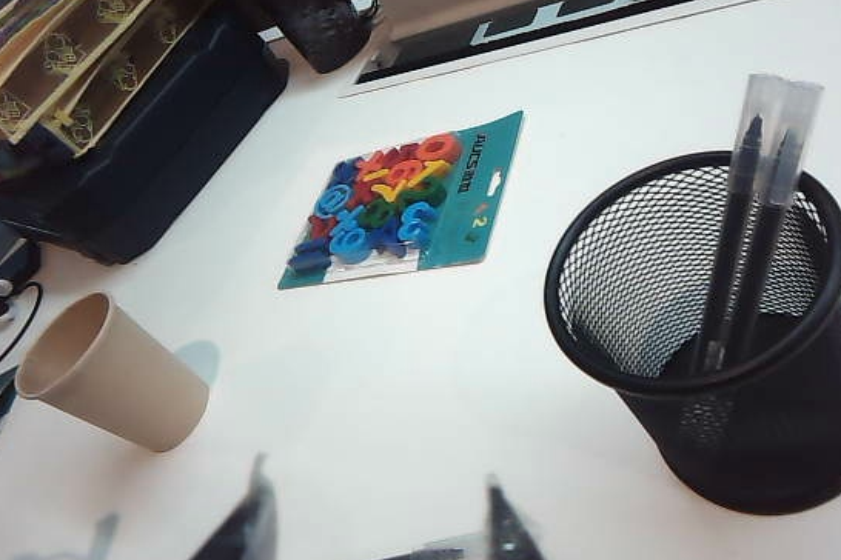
- In this image, is the pen container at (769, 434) less than 300 millimetres from the tips of the fingers? Reply YES or NO.
- YES
- In this image, is the paper cup less than 200 millimetres from the tips of the fingers? Reply YES or NO.
- NO
